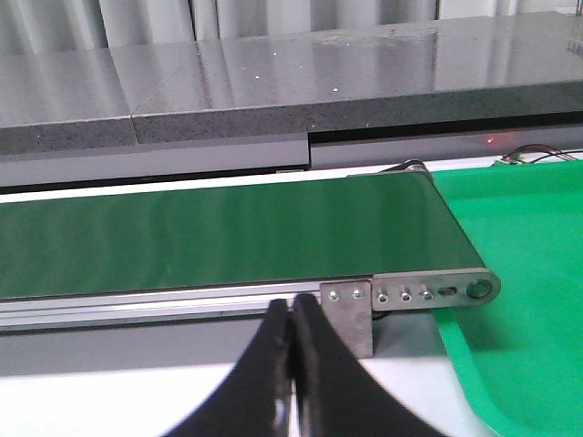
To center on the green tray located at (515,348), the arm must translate right.
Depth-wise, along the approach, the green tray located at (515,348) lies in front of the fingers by 16 centimetres.
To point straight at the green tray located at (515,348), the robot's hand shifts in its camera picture down.
